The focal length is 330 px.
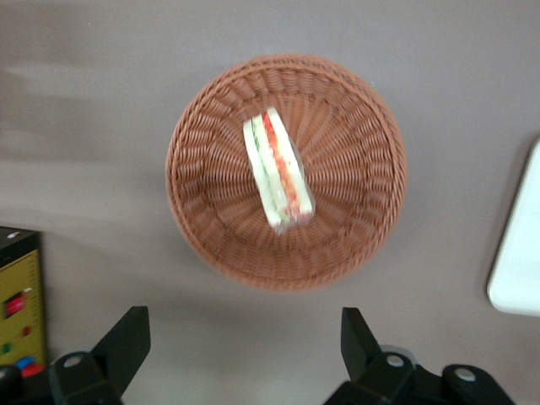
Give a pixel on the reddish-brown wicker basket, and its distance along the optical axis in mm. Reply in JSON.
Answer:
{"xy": [203, 212], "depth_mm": 445}

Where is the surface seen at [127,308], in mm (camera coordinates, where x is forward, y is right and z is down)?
(513, -227, 160)

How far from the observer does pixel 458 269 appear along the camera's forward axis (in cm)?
48.4

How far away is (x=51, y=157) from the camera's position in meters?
0.45

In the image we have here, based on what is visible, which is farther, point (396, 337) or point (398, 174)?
point (396, 337)

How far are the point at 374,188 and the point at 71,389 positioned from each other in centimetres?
39.3

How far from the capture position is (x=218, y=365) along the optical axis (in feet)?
1.76

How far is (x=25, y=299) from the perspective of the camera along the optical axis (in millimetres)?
466

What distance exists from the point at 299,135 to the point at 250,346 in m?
0.34

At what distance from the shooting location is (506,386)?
0.54 meters

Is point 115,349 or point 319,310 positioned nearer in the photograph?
point 115,349

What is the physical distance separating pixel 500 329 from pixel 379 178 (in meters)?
0.33

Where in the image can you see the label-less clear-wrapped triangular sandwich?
[278, 172]

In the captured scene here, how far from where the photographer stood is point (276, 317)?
51.2 cm

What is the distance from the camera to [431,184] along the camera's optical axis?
45.1cm

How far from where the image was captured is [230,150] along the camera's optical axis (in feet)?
1.43

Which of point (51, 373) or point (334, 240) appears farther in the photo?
point (334, 240)

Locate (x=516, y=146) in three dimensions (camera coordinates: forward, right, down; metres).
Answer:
(0.436, 0.328, -0.081)

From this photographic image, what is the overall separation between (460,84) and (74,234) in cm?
57.3
